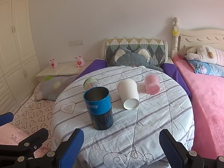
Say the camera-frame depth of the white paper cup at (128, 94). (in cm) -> Around 37.0 centimetres.
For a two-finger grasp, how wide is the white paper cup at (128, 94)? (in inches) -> Just about 2.4 inches.
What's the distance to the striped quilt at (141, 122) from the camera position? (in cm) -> Its depth is about 33.7 centimetres.
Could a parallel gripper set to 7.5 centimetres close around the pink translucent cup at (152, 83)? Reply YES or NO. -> YES.
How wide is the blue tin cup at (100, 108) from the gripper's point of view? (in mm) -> Looks like 61 millimetres.
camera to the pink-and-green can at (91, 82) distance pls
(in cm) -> It's about 41.4 centimetres away.
